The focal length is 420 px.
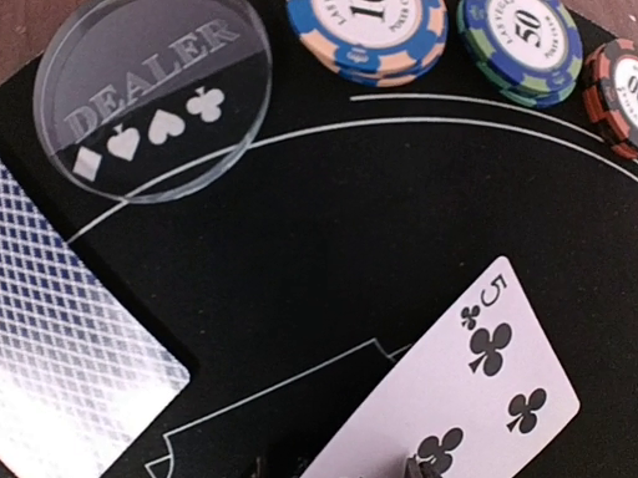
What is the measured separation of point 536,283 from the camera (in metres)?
0.106

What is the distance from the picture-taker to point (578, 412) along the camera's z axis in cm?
10.6

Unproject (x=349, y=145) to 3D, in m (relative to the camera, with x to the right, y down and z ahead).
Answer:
(0.007, -0.023, 0.102)

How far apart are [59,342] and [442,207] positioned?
0.103 meters

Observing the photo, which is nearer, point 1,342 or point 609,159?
point 1,342

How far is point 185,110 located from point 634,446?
0.584ft

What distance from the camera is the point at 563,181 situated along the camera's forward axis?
10.8 centimetres

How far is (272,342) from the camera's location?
0.097 m

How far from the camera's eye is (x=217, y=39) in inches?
3.65

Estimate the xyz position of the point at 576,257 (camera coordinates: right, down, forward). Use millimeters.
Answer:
(75, 5, 108)

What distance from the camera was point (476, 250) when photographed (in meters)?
0.104

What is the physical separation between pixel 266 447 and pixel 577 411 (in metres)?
0.094

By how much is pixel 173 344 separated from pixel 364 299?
0.154 ft

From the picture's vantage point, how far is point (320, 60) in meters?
0.097

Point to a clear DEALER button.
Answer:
[153,85]

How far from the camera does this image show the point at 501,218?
10.5 centimetres

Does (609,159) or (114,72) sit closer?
(114,72)
